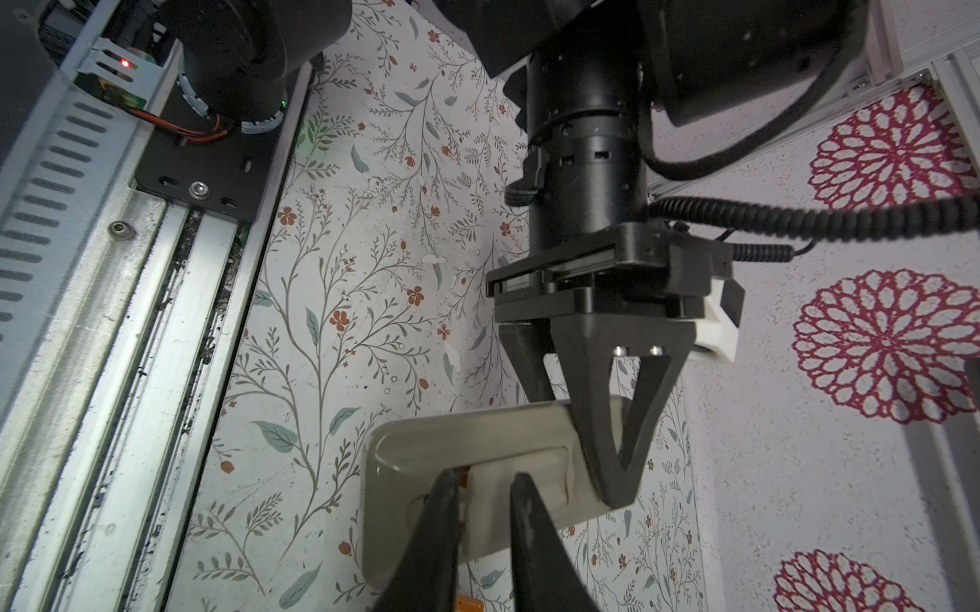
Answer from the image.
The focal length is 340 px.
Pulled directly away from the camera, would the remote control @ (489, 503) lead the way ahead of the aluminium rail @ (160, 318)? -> No.
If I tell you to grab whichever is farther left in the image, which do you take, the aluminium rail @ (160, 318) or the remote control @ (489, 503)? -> The aluminium rail.
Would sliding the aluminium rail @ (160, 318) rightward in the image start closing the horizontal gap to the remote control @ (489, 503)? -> Yes.
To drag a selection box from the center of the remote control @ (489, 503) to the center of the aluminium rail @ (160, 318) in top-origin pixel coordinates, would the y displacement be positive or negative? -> Negative.
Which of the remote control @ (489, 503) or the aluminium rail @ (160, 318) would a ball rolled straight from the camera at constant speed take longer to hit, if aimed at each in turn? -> The aluminium rail.
